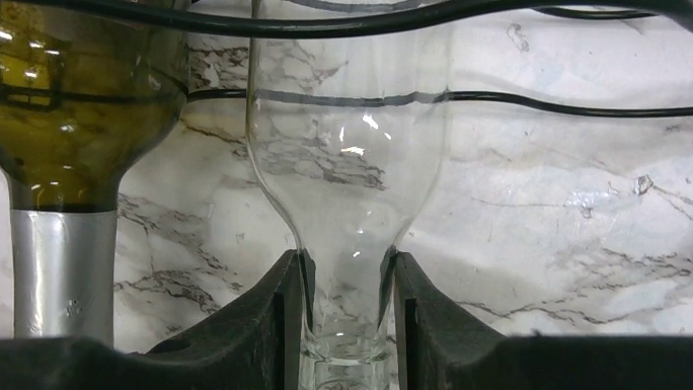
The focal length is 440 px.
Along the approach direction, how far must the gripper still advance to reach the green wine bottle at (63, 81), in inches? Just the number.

0.9

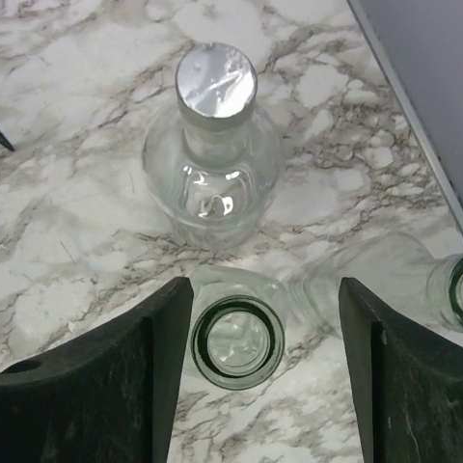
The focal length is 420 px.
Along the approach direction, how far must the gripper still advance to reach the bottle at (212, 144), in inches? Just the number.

2.9

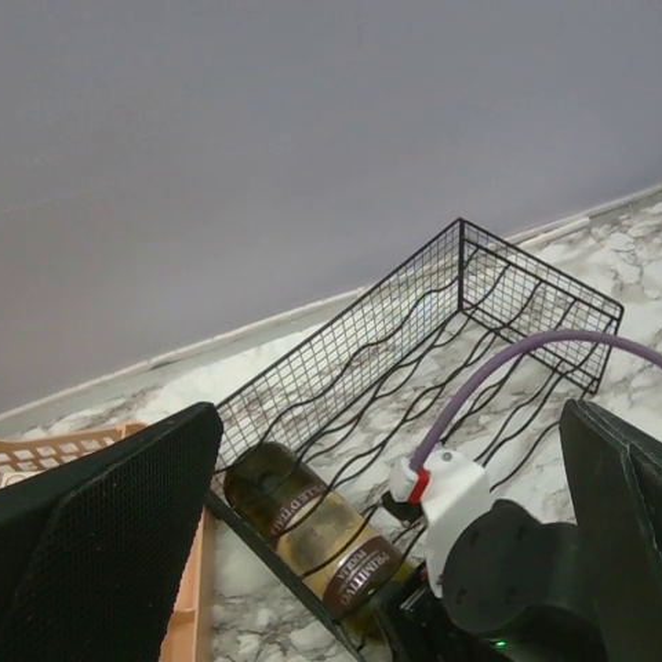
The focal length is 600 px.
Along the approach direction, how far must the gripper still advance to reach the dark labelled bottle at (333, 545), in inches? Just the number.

4.0

